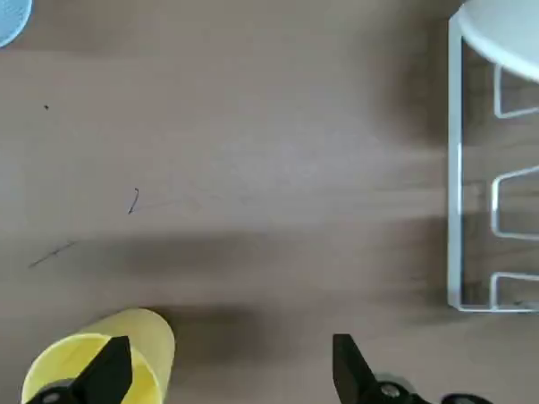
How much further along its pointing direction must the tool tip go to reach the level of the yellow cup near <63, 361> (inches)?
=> 2.0 in
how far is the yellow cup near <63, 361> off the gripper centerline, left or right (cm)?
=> 10.9 cm left
